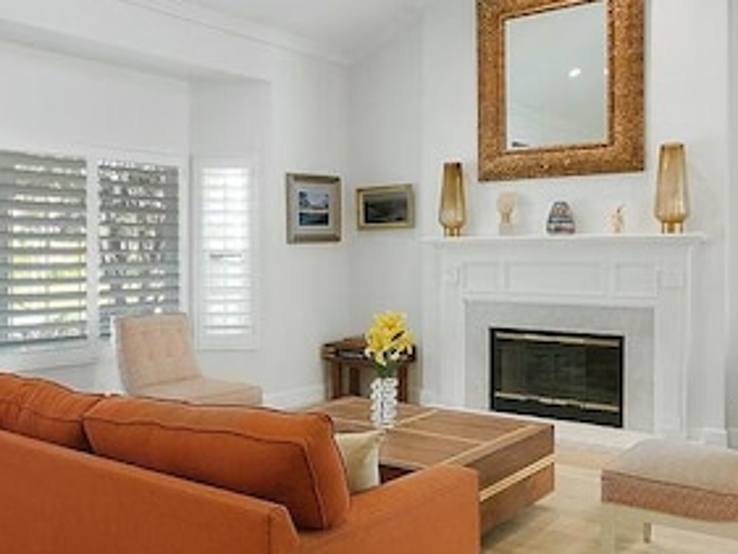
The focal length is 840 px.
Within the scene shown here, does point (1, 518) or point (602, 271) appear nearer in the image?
point (1, 518)

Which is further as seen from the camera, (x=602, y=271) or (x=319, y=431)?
(x=602, y=271)

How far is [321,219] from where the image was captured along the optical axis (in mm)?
7237

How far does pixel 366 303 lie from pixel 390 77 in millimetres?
1946

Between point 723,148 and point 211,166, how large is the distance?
350cm

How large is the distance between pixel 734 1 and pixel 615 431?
9.44 ft

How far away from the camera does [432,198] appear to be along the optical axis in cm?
693

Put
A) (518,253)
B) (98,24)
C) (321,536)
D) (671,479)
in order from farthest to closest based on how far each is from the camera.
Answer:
1. (518,253)
2. (98,24)
3. (671,479)
4. (321,536)

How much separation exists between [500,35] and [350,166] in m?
1.71

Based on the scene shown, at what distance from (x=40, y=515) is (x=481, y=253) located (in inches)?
194

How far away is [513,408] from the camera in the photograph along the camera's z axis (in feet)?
21.4

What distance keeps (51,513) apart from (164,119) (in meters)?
4.75

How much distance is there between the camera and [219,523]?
1.64 meters

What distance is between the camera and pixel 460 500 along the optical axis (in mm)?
2270

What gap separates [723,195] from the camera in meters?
5.85

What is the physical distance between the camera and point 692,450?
3690 mm

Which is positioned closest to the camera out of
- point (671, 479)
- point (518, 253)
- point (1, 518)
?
point (1, 518)

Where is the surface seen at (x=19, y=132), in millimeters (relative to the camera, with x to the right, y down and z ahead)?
(-2260, -937, 5184)

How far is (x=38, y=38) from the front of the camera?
5052mm

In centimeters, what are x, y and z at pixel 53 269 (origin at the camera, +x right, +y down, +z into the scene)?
(-212, -6, 535)

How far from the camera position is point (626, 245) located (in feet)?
19.9

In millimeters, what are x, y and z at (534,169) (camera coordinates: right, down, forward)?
(1138, -753, 6421)

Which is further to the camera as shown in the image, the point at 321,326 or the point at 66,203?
the point at 321,326
